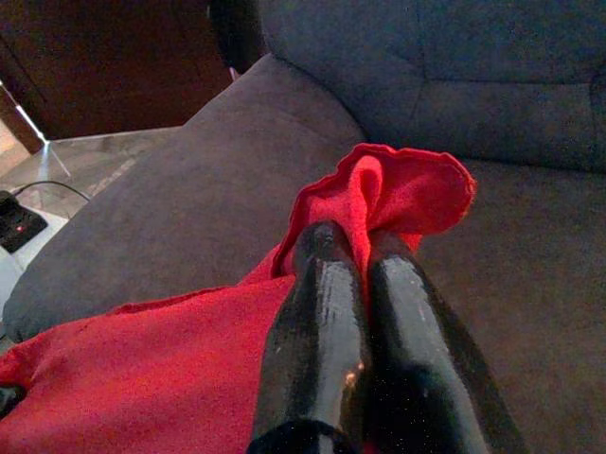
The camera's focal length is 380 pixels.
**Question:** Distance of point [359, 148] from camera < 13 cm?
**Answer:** Yes.

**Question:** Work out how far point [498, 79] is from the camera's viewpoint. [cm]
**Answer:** 55.0 cm.

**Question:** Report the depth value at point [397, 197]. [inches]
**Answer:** 3.9 in.

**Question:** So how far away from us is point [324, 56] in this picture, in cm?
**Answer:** 62.7 cm.

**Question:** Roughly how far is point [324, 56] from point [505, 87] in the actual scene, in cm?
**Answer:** 27.9 cm.

